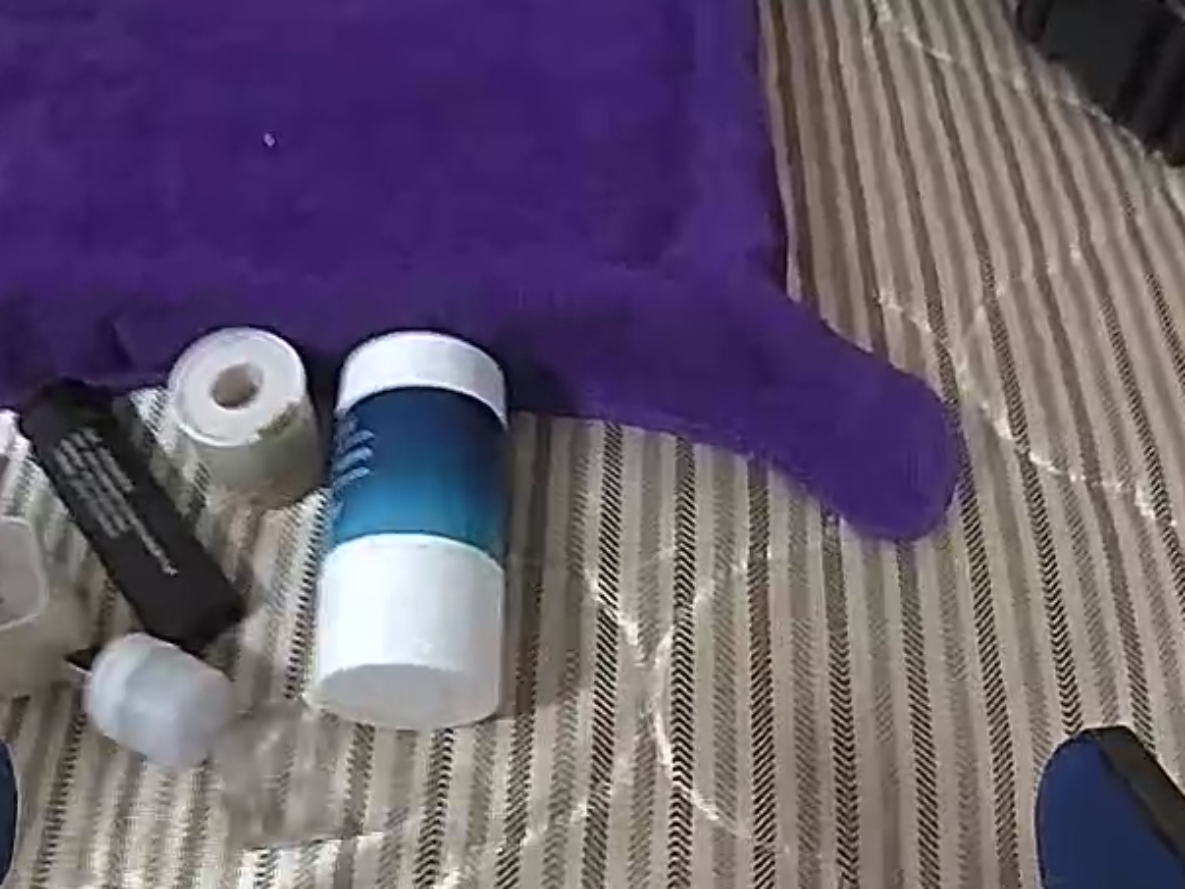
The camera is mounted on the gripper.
**What's the grasp width for the white roll near x=244, y=407 in millimetres? Leave out the unit.**
28

**Is the white roll near x=244, y=407 nearer the camera than the purple towel near x=69, y=124, or is it the reverse?**
white roll

